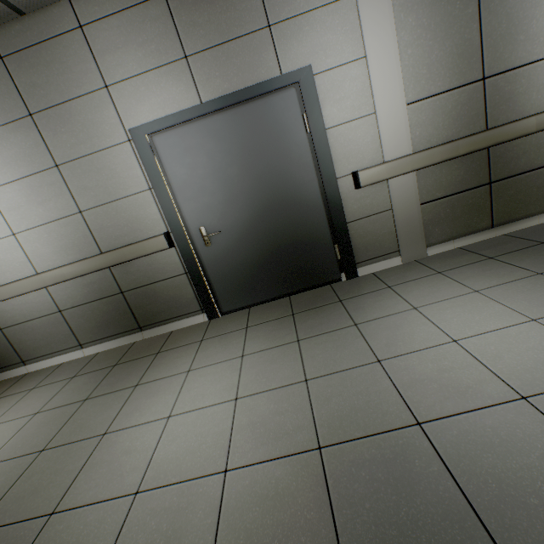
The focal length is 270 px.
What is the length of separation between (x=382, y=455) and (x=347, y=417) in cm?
26

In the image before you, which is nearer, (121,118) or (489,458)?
(489,458)

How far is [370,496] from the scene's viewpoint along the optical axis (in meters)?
1.11

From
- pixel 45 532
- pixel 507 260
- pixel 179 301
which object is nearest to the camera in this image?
pixel 45 532

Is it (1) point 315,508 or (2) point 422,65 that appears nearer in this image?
(1) point 315,508

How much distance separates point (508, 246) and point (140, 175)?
152 inches

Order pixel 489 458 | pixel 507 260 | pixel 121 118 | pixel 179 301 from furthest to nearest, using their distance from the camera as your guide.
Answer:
pixel 179 301 → pixel 121 118 → pixel 507 260 → pixel 489 458

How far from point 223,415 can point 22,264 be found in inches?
120

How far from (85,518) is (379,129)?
143 inches

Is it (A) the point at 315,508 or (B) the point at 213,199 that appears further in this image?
(B) the point at 213,199

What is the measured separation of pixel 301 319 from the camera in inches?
104

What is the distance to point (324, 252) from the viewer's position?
3.09 m

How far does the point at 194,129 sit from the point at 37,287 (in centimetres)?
255

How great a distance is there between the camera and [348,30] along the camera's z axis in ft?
8.18

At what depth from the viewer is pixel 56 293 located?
3.22m

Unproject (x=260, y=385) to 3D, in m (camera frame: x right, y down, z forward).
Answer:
(-0.08, 0.81, 1.94)

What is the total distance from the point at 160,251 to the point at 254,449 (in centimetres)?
228

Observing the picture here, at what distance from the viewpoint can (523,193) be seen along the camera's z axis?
2.96 meters

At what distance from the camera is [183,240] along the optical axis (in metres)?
3.02

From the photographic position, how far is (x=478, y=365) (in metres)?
1.54

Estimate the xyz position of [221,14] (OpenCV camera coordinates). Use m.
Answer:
(-0.45, -2.31, 2.45)

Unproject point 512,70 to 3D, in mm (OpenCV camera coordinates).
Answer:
(2305, -1938, 2611)

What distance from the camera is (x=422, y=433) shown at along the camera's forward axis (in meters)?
1.28
